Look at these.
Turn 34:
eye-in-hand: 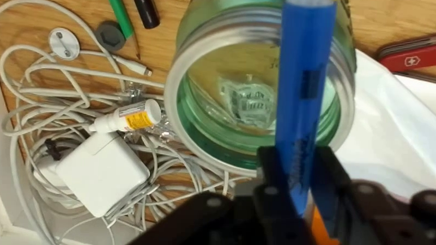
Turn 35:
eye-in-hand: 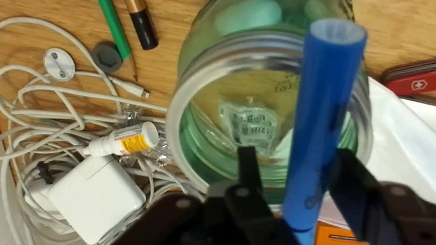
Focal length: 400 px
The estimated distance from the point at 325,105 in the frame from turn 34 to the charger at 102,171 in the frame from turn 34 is 29.7 cm.
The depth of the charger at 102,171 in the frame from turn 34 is 41.6 cm.
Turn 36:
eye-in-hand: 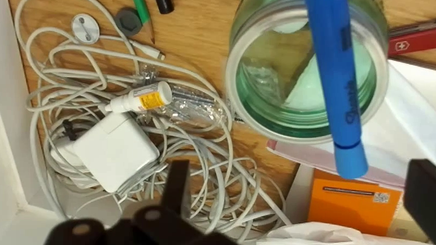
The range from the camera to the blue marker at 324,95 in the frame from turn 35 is 13.2 cm.
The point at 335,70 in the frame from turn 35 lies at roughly 12.5 cm from the camera.
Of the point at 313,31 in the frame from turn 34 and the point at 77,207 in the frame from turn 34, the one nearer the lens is the point at 313,31 in the frame from turn 34.
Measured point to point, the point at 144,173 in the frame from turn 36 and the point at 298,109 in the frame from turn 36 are 24.8 cm apart.
